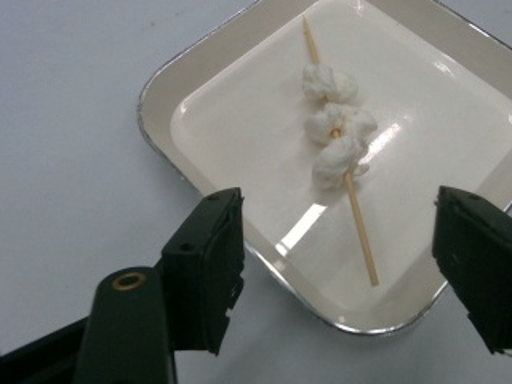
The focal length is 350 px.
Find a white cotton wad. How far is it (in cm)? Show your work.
Location: (328, 85)
Edges: (303, 79), (357, 88)
Size in pixels = sqrt((357 - 303)^2 + (88 - 79)^2) = 55 px
Real size: about 2.6 cm
Distance from the camera = focal length * real size / size in pixels = 350 * 2.6 / 55 = 16.5 cm
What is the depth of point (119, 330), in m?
0.053
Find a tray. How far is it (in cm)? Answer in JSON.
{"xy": [468, 108], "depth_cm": 17.0}
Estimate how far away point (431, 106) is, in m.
0.170
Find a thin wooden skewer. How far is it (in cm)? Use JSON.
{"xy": [336, 132], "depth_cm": 15.3}
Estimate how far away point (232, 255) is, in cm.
8.5
